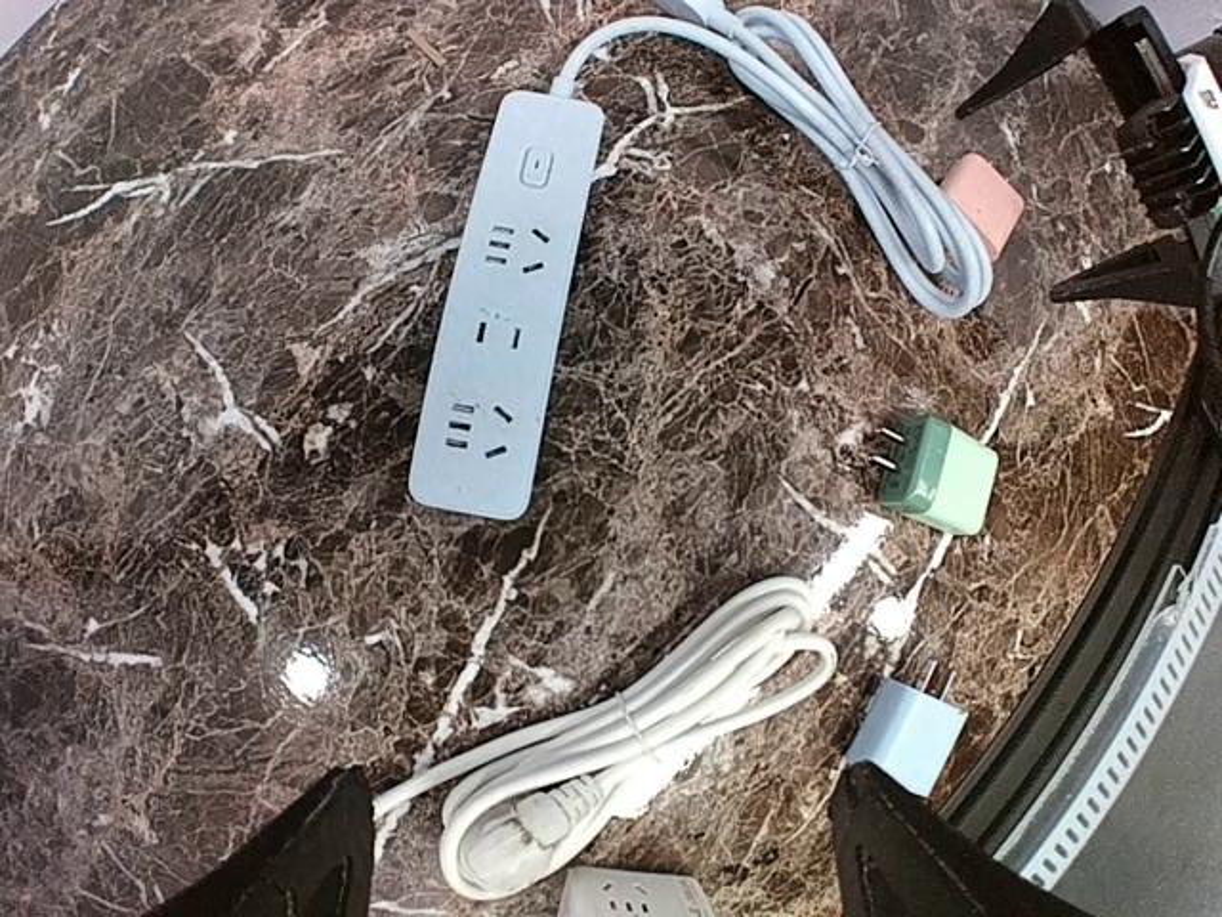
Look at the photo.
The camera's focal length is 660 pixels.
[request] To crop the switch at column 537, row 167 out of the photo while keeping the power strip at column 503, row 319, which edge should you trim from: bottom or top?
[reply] top
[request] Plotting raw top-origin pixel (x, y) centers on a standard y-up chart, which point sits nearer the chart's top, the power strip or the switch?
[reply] the power strip
